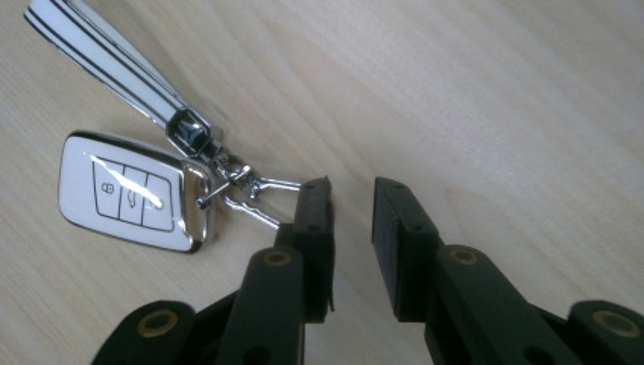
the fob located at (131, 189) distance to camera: 12.5cm
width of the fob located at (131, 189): 3.7cm
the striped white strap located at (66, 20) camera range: 12.6cm
